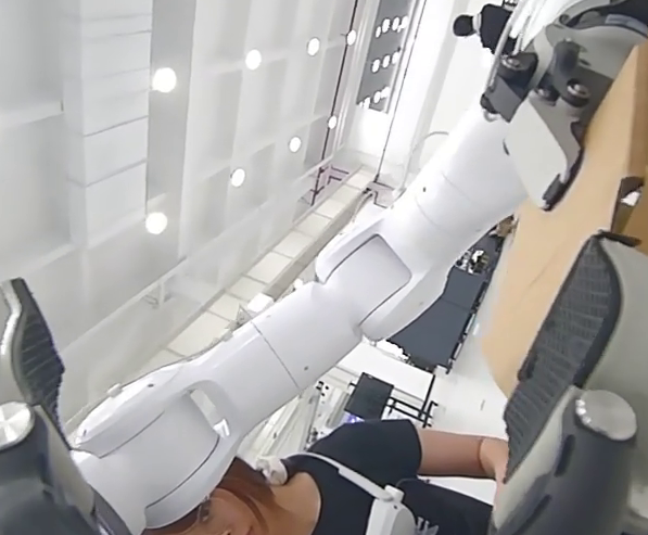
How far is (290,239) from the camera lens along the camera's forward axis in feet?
24.316

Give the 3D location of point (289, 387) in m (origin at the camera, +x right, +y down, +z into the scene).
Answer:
(-0.041, 0.120, 0.515)

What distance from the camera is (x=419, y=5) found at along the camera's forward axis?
673.0 centimetres

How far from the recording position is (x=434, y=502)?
84.1 centimetres

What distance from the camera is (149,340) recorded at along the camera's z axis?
19.414 feet

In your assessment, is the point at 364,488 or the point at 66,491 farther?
the point at 364,488

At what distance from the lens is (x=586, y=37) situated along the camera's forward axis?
8.75 inches

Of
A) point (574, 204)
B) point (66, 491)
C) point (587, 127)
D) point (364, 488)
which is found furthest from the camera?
point (364, 488)

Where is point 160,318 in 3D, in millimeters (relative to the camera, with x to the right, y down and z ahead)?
(-1970, 607, 5960)

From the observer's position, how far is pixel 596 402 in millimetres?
78

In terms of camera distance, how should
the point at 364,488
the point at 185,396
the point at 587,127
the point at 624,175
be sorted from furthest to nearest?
the point at 364,488 → the point at 185,396 → the point at 587,127 → the point at 624,175

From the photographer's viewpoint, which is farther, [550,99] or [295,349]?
[295,349]

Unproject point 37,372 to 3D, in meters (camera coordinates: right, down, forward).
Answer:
(-0.055, 0.020, 0.095)

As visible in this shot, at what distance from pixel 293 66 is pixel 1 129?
3.668 metres

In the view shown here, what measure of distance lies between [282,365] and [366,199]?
7149mm

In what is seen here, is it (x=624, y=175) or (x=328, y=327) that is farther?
(x=328, y=327)

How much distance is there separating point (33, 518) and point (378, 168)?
25.308ft

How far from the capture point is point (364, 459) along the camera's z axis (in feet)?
2.933

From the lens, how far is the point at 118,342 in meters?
5.506

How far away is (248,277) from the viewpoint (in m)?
7.054

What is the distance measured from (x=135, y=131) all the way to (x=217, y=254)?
2139mm

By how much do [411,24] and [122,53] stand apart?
4.153m

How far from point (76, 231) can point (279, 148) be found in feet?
9.924
